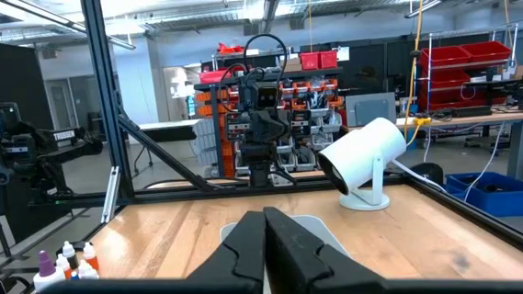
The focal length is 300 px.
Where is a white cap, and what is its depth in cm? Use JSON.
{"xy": [68, 248], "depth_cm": 49.9}
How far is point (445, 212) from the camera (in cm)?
57.2
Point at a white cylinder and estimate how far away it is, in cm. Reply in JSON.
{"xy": [346, 159], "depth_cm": 59.1}
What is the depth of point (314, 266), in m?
0.06
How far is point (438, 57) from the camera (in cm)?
345.1
